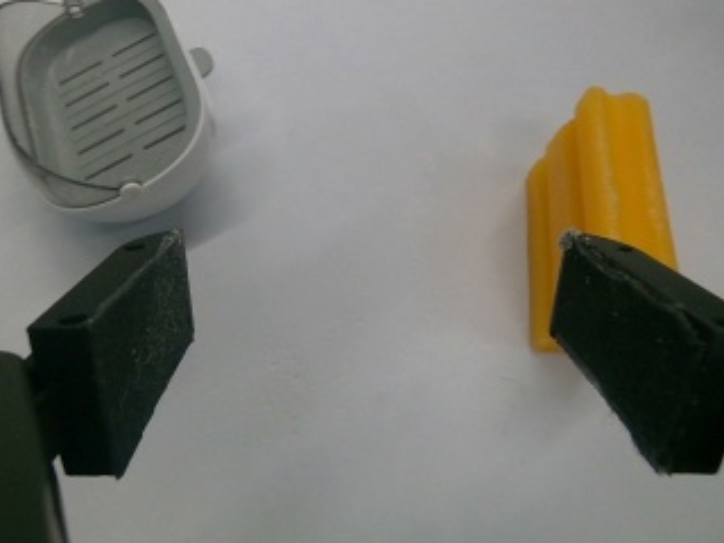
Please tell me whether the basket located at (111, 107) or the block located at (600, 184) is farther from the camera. The more distant is the basket.
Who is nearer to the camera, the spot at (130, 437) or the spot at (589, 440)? The closer one is the spot at (130, 437).
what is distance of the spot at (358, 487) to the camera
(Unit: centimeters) I'd say 20.6 centimeters.
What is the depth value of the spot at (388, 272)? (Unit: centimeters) Close to 25.1 centimeters.
